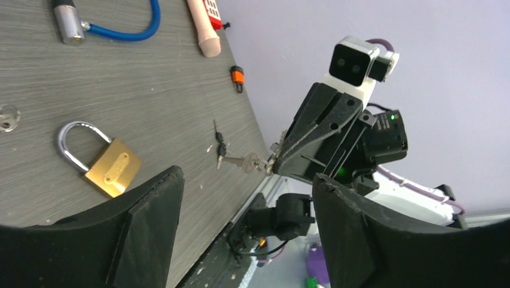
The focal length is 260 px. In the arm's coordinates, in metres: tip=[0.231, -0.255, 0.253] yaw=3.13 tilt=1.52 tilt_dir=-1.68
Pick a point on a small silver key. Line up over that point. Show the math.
Small silver key: at (246, 162)
Spot straight below the gripper: (34, 233)
Gap right in the picture: about 0.055 m
Gap up in the picture: about 0.048 m
Picture right, in the arm's axes = (cos(yaw), sin(yaw)) = (cos(3.13), sin(3.13)) = (-1.000, 0.012)
Picture up, in the arm's axes = (-sin(yaw), cos(yaw)) = (-0.012, -1.000)
Move = gap right * picture right + gap up * picture up = 0.055 * (-1.000, 0.012) + 0.048 * (-0.012, -1.000) = (-0.056, -0.047) m
Target = tip + move = (0.231, -0.255) + (-0.056, -0.047) = (0.175, -0.302) m
Distance to move = sqrt((-0.056)^2 + (-0.047)^2) = 0.073 m
Lined up already (within 0.02 m)? 0.073 >= 0.02, so no
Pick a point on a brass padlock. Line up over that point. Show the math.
Brass padlock: at (113, 169)
Spot straight below the gripper: (34, 233)
Gap right in the picture: about 0.045 m
Gap up in the picture: about 0.087 m
Picture right, in the arm's axes = (cos(yaw), sin(yaw)) = (cos(3.13), sin(3.13)) = (-1.000, 0.012)
Picture up, in the arm's axes = (-sin(yaw), cos(yaw)) = (-0.012, -1.000)
Move = gap right * picture right + gap up * picture up = 0.045 * (-1.000, 0.012) + 0.087 * (-0.012, -1.000) = (-0.046, -0.086) m
Target = tip + move = (0.231, -0.255) + (-0.046, -0.086) = (0.185, -0.341) m
Distance to move = sqrt((-0.046)^2 + (-0.086)^2) = 0.098 m
Lined up already (within 0.02 m)? 0.098 >= 0.02, so no
